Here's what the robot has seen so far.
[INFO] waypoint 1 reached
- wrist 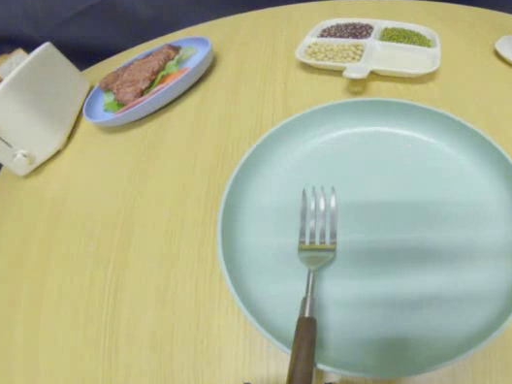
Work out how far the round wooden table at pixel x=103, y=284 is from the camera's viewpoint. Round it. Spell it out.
twenty-three centimetres
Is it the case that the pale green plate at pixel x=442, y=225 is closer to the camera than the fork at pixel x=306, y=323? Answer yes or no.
no
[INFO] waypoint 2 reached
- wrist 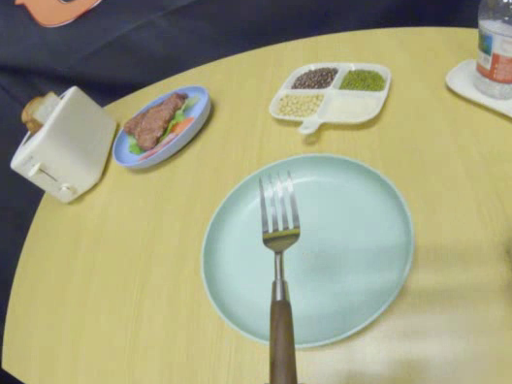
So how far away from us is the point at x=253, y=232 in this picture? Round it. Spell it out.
thirty-three centimetres
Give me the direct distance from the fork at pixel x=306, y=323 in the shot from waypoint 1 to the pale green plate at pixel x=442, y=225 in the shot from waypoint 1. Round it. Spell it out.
eleven centimetres
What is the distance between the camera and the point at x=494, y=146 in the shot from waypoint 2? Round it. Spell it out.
twenty-eight centimetres
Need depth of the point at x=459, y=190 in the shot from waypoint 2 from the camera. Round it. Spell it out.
twenty-seven centimetres
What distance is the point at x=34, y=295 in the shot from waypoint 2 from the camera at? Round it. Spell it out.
forty-five centimetres
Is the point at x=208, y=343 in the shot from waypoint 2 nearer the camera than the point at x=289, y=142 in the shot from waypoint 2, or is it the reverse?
the point at x=208, y=343 in the shot from waypoint 2
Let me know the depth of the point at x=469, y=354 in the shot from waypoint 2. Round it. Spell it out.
seventeen centimetres
